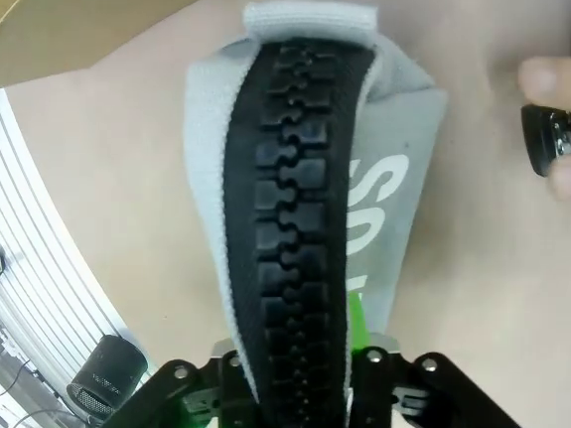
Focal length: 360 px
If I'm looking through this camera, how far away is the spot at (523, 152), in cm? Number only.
13.4
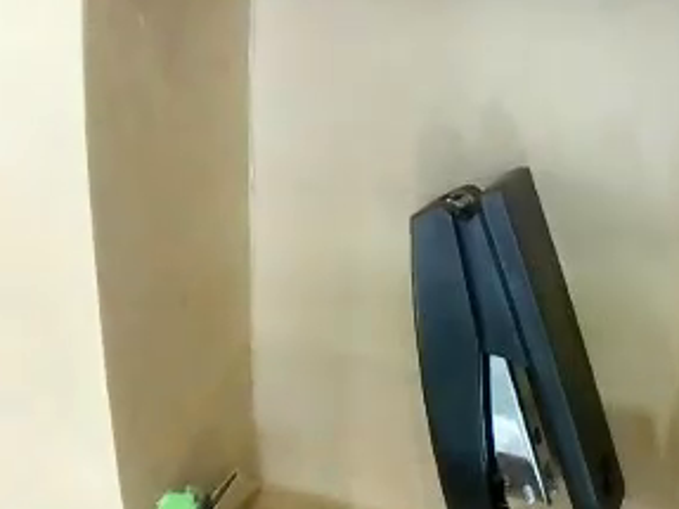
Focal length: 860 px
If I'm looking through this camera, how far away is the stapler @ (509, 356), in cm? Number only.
25.1
